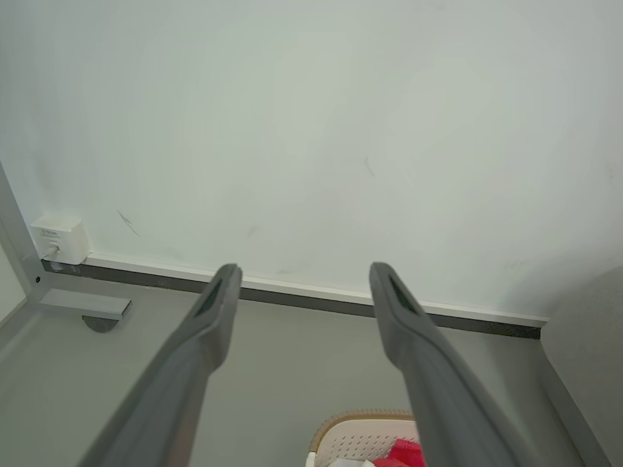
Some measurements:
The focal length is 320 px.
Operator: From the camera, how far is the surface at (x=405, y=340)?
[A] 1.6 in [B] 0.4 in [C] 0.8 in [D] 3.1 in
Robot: D
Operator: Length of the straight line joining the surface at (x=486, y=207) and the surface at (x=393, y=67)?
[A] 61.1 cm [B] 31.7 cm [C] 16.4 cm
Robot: B
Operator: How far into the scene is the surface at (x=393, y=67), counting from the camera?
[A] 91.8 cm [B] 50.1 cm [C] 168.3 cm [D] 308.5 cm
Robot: B
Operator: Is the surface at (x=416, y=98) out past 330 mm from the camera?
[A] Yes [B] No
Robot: A
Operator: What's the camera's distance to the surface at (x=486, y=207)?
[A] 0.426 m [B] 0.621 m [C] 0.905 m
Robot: B
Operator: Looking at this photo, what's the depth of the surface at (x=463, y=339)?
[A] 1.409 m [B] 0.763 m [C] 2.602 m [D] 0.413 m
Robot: B
